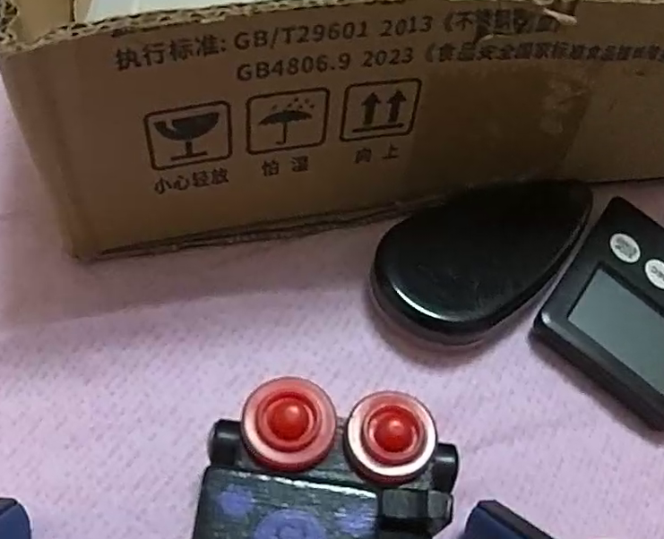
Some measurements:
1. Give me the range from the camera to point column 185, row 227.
approx. 17.9 centimeters
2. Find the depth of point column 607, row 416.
approx. 16.9 centimeters
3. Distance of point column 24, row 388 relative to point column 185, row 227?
approx. 6.1 centimeters
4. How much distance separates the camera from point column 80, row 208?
approx. 15.9 centimeters
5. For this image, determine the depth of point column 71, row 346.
approx. 16.2 centimeters
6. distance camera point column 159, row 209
approx. 17.0 centimeters
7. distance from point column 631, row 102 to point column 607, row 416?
approx. 9.2 centimeters
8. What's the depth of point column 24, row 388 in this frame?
approx. 15.4 centimeters
